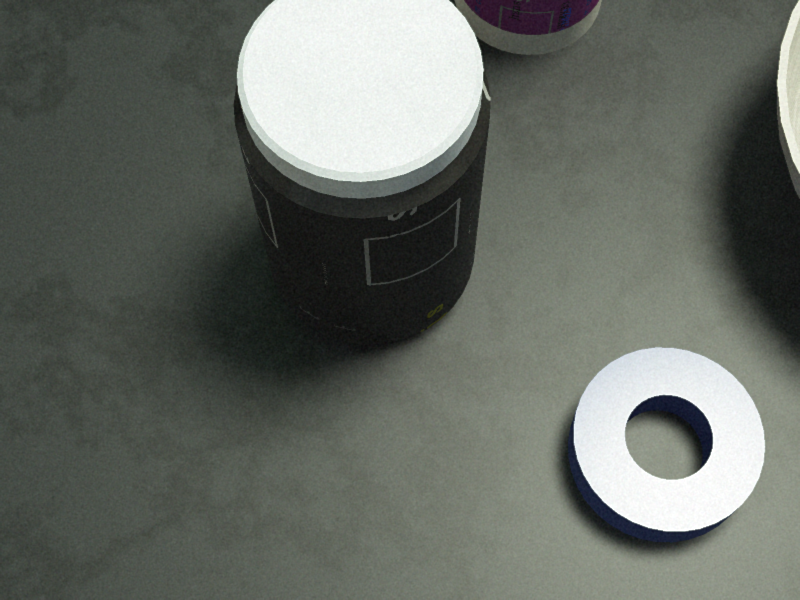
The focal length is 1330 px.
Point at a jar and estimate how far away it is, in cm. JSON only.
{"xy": [365, 159], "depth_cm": 38.9}
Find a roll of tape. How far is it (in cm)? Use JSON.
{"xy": [689, 399], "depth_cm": 48.4}
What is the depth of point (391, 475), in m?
0.49
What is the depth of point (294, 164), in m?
0.39
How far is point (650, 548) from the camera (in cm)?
48.3
